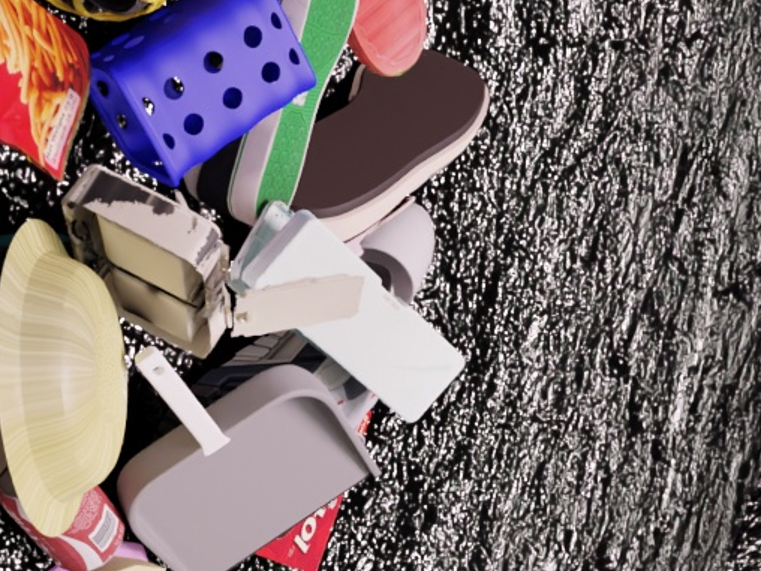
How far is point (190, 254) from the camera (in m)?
0.814
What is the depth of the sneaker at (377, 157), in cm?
112.6
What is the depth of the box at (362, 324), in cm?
97.4
